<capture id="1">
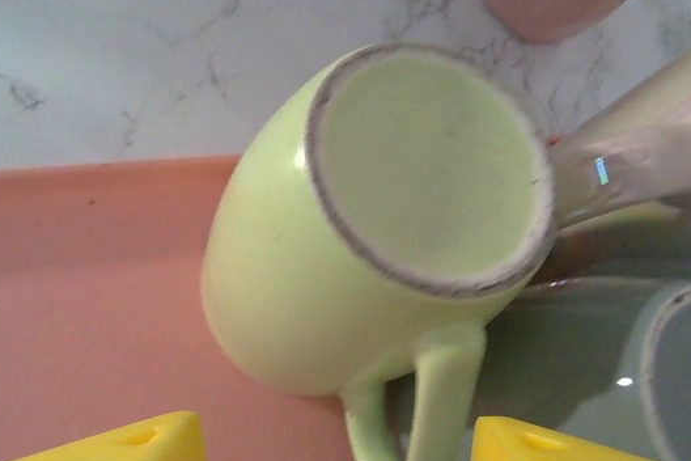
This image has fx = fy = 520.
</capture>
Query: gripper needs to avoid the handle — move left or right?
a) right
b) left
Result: b)
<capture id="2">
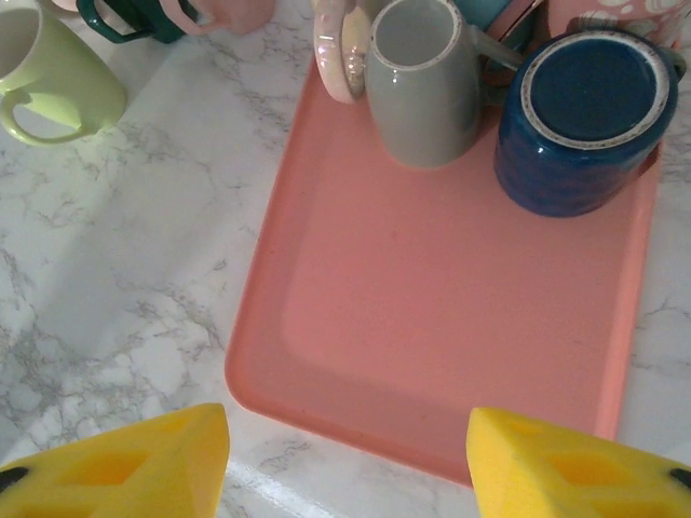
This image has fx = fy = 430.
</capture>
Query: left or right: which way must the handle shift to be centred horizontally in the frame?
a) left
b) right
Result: b)
